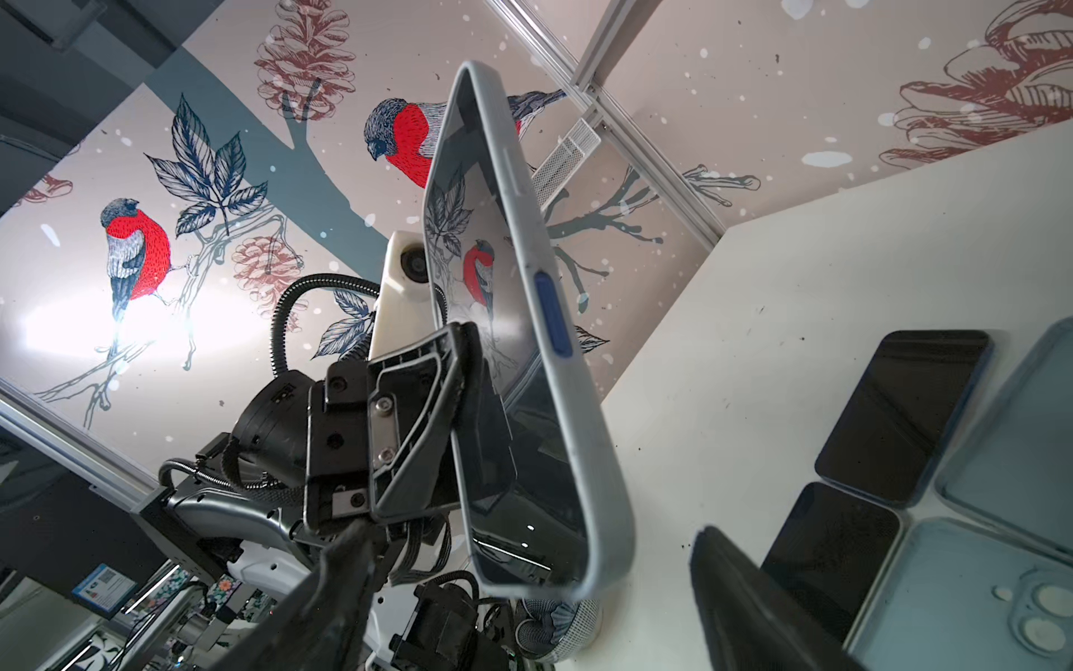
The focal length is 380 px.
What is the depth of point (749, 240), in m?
0.68
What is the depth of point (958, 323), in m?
0.32
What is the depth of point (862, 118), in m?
0.48
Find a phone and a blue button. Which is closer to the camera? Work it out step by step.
Phone: at (896, 425), depth ≈ 29.6 cm
Blue button: at (545, 285), depth ≈ 8.8 cm
Comparison: 8.8 < 29.6
Closer: blue button
